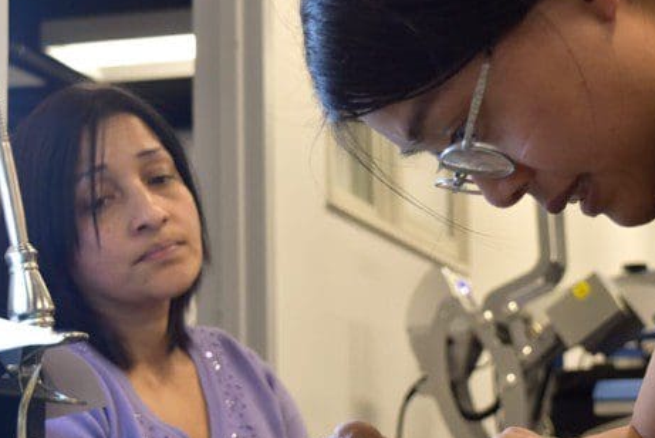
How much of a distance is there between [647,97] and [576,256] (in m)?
4.47

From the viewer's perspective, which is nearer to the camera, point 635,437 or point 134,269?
point 635,437

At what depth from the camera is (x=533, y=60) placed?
0.90 meters

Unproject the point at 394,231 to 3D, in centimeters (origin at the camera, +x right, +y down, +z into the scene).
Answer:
(17, 3, 322)

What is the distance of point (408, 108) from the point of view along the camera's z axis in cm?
94

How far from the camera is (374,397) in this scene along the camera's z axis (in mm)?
3100

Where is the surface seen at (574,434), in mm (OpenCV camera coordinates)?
(648, 566, 3264)

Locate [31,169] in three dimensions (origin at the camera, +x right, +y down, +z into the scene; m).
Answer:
(-0.40, -0.07, 1.72)

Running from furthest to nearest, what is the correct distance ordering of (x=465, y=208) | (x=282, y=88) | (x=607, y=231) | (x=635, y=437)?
1. (x=607, y=231)
2. (x=465, y=208)
3. (x=282, y=88)
4. (x=635, y=437)

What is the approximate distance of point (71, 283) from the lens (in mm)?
1724

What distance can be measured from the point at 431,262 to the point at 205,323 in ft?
4.03

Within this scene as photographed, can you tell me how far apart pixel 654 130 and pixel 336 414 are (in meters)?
1.98

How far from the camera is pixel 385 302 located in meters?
3.19

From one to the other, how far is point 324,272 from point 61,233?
1.13 m

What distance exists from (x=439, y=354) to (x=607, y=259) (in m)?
2.88

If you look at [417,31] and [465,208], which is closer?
[417,31]

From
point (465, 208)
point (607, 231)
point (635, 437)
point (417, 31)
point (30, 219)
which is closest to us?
point (417, 31)

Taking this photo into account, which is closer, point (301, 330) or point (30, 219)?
point (30, 219)

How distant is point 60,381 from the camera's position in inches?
51.4

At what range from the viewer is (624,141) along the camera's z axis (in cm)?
93

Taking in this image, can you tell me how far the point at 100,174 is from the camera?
1.74m

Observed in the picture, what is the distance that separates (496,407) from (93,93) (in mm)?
1658

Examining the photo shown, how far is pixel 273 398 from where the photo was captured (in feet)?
6.06
